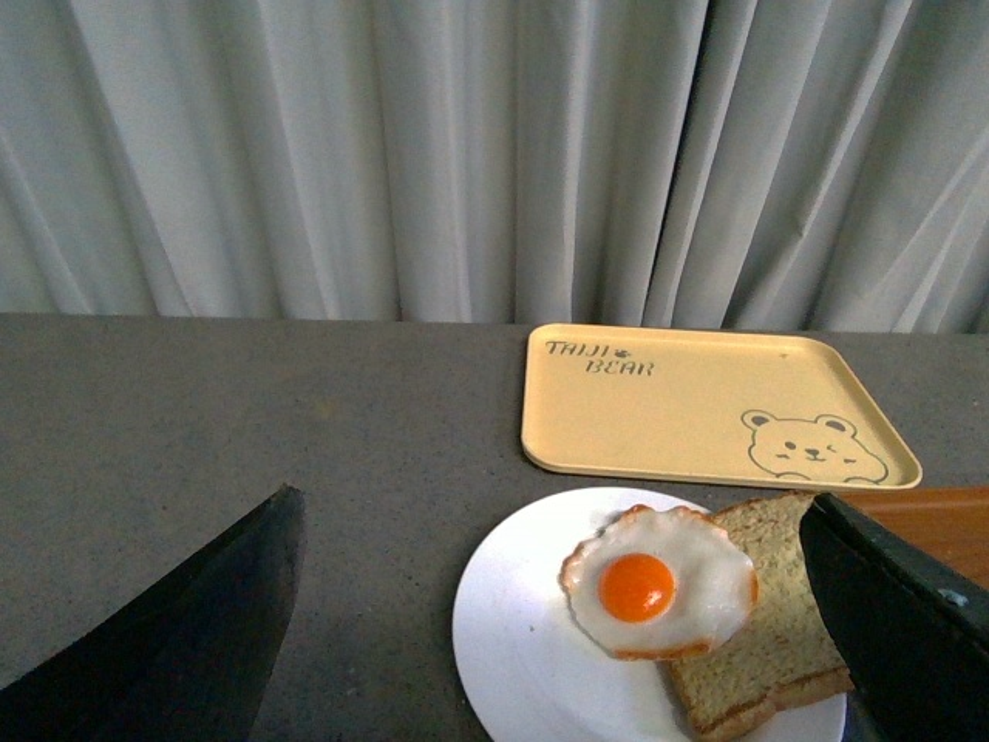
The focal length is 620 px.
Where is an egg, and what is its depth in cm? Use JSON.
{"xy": [657, 585], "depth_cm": 33.0}
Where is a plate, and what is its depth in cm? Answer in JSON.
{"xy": [526, 634], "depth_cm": 35.2}
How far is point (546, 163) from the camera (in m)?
0.58
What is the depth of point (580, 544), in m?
0.40
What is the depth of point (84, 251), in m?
0.67
